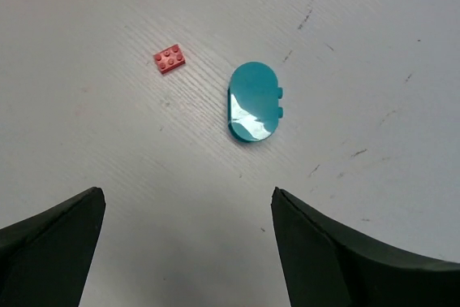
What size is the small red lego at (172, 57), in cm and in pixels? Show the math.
Real size ≈ 2.3 cm
Edge pixels: (157, 65), (181, 53)
Size in the image = √((181 − 157)² + (65 − 53)²) = 27 px
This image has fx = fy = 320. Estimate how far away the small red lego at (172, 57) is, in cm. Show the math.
Distance from the camera = focal length × real size / size in the image = 320 × 2.3 / 27 = 27.3 cm
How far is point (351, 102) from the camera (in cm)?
28.3
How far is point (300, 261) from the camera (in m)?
0.110
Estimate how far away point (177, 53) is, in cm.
27.6
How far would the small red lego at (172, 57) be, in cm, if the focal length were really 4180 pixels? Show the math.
Distance from the camera = focal length × real size / size in the image = 4180 × 2.3 / 27 = 356.1 cm
